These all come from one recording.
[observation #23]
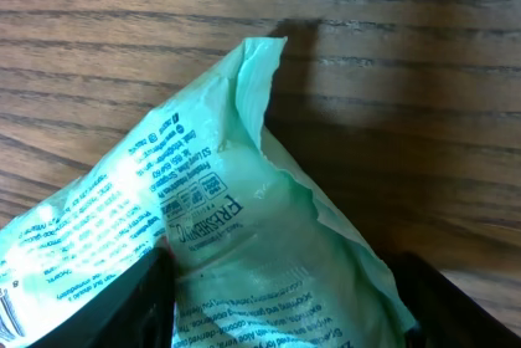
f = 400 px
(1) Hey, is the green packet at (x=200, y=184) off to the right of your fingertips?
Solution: No.
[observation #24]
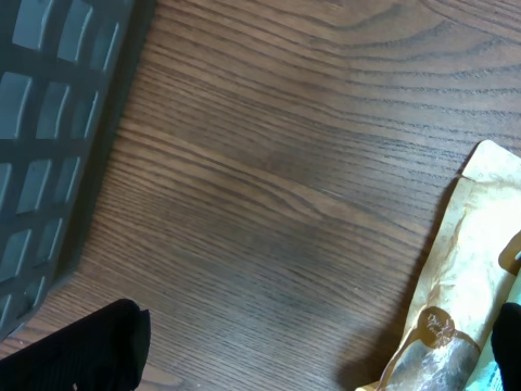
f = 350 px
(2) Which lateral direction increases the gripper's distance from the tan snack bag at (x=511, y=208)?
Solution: left
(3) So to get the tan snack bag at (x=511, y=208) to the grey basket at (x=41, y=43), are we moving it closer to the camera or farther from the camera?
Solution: closer
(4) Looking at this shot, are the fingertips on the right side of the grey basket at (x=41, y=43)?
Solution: Yes.
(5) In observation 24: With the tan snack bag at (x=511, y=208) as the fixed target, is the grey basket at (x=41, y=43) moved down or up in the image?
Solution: down
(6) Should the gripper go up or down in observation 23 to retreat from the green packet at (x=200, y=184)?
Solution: down
